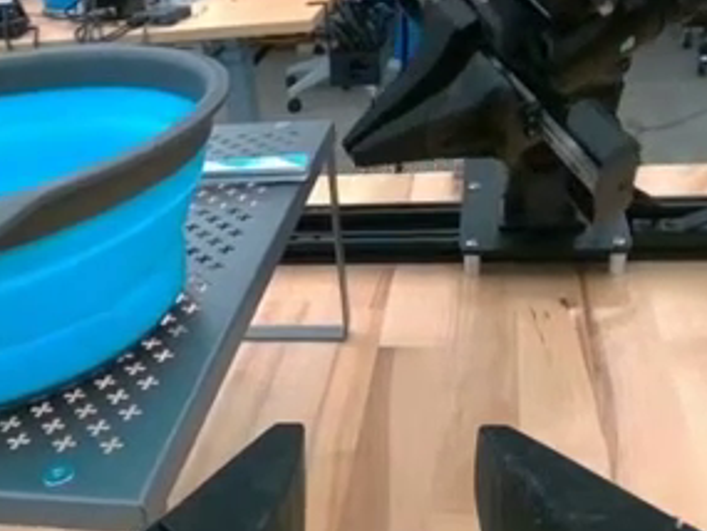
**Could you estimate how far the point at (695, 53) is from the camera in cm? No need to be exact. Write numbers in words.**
three hundred eighty-five centimetres

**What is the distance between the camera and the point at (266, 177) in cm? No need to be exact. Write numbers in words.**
forty-two centimetres

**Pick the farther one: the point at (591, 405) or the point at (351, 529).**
the point at (591, 405)

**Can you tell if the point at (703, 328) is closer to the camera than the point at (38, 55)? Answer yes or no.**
no

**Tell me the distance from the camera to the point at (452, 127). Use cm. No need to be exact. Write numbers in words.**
thirty-nine centimetres

